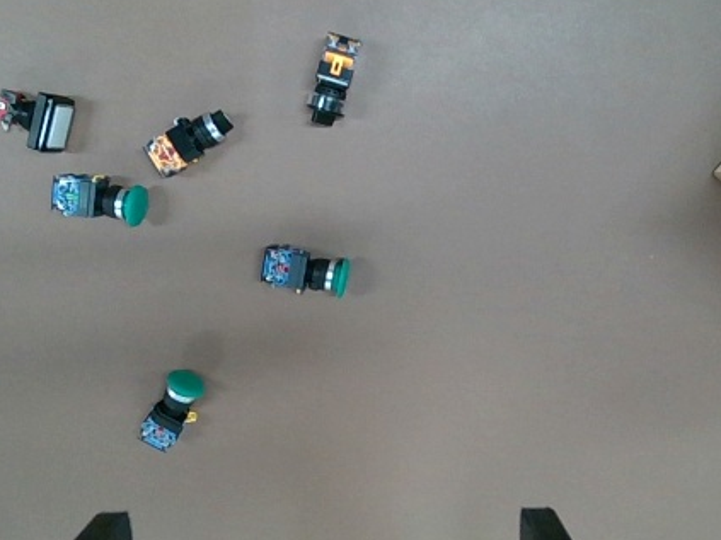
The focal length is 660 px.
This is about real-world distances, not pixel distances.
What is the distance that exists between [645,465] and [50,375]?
0.617 meters

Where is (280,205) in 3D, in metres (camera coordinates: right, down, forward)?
(-0.075, -0.061, 0.623)

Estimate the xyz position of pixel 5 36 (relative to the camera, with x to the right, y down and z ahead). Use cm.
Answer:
(-31.8, -21.0, 59.5)

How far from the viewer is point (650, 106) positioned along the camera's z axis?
1.950 ft

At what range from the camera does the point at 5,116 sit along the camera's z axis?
1.935ft

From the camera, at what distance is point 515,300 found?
0.639 m

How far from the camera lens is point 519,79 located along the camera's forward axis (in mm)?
593

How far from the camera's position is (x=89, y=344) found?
65.9 centimetres

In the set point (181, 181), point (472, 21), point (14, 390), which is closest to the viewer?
point (472, 21)

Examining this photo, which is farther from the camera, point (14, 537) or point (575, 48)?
point (14, 537)

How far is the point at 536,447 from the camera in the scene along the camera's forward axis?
0.673 metres

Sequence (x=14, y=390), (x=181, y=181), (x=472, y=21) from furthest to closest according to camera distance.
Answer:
(x=14, y=390) > (x=181, y=181) > (x=472, y=21)

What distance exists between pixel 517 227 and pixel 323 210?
184mm

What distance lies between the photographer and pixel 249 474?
687 mm

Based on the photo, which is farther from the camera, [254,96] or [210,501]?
[210,501]

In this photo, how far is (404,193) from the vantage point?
24.33 inches

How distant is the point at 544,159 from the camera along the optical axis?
0.607 m

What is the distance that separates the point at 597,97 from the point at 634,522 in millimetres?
441

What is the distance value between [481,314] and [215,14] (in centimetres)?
36.9

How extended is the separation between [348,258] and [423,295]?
8.1cm

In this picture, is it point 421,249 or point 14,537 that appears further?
point 14,537

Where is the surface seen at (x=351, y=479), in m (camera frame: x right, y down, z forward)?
(-0.009, 0.219, 0.685)

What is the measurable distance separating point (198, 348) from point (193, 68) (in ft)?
0.873
